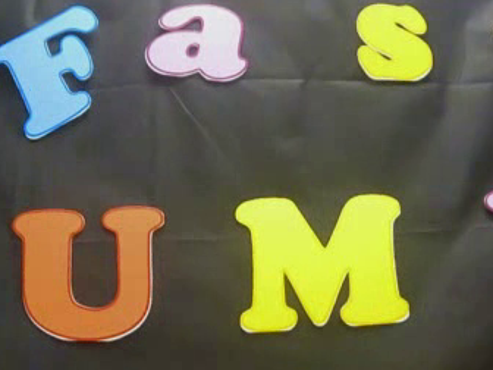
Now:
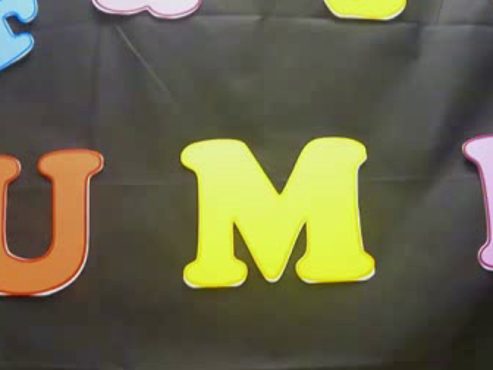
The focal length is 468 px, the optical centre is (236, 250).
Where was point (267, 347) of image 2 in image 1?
out of view
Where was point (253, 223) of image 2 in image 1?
[301, 274]
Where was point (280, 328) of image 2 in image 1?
[327, 366]
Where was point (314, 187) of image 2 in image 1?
[355, 240]
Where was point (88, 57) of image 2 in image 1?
[145, 118]
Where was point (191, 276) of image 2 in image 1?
[246, 323]
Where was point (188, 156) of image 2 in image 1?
[242, 213]
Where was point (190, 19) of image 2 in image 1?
[238, 82]
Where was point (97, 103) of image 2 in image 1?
[155, 162]
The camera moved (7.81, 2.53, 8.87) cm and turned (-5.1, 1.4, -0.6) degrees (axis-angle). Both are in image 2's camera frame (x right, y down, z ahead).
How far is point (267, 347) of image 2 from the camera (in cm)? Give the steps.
Same point in image 1: out of view, so can't triangulate
Estimated depth ≈ 81.4 cm
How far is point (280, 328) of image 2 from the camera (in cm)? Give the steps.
Same point in image 1: (327, 366)
Lens distortion: too large to triangulate
Estimated depth ≈ 81.7 cm
